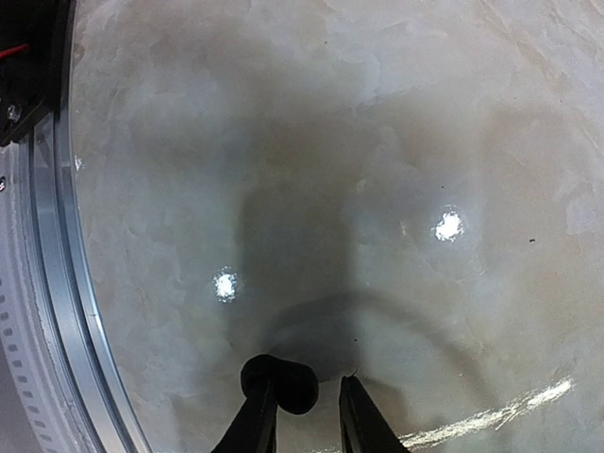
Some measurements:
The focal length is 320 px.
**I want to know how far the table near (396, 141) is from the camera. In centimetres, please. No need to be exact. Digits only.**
10

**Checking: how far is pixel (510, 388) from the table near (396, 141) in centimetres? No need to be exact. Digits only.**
10

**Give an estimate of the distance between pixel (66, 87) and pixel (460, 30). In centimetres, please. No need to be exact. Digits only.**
20

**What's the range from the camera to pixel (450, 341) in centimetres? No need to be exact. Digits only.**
9

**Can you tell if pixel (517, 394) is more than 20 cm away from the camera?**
No

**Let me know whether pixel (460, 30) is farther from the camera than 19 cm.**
No

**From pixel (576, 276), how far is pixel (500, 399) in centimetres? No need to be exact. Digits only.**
5

